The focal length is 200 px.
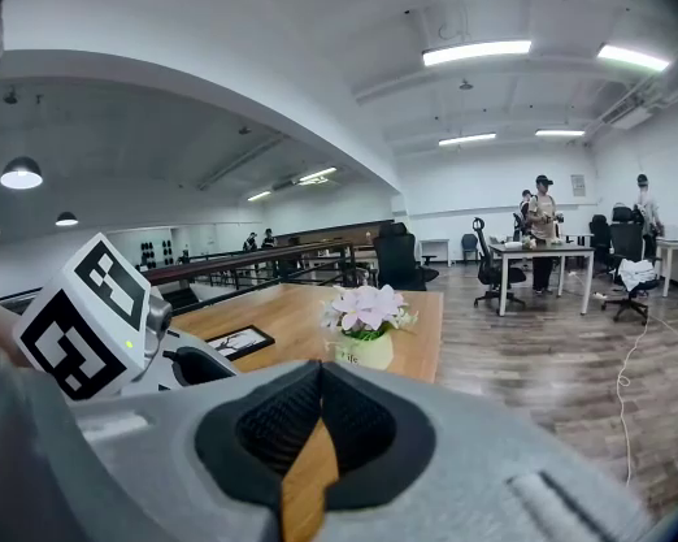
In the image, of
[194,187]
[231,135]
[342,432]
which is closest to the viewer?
[342,432]

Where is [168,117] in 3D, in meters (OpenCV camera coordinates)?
(-2.465, -2.290, 1.790)

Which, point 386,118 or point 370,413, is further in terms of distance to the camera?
point 386,118

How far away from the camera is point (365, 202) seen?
18.059 feet

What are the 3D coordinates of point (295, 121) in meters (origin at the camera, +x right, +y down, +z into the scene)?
(-0.386, -1.431, 1.565)

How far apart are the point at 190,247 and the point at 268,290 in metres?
4.697

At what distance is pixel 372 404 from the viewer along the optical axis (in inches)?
2.69

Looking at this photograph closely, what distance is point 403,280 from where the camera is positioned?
231.5 centimetres

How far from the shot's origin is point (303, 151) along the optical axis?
4.053 meters

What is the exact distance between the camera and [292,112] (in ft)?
5.016

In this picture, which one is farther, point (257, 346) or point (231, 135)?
point (231, 135)

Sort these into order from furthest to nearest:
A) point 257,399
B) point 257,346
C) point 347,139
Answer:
point 347,139 → point 257,346 → point 257,399

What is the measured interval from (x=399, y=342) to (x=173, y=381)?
1.627 ft

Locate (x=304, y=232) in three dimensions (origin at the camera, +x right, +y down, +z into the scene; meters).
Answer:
(-0.965, -1.107, 5.414)

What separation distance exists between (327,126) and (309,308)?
2.280m

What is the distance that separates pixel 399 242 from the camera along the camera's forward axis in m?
2.332

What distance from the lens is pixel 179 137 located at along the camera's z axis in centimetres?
233.5

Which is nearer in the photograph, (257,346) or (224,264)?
(257,346)

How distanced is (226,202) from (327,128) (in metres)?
4.090

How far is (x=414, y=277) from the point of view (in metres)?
2.273

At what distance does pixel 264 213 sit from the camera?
522.5 centimetres

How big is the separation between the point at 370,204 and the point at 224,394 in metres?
5.860

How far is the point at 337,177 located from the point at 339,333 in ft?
18.560
